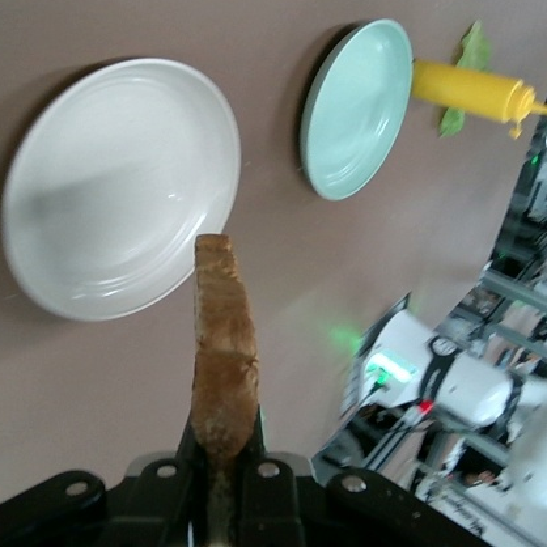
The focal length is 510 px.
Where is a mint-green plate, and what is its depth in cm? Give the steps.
Pixel: (356, 102)
Endpoints: (325, 196), (384, 20)
Size in the image = sqrt((384 - 325)^2 + (196 - 20)^2) = 186 px
Real size: about 19.6 cm
Depth = focal length * real size / size in the image = 510 * 19.6 / 186 = 53.7 cm
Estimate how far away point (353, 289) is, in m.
0.821
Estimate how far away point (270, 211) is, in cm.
55.0
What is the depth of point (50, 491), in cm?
10.8
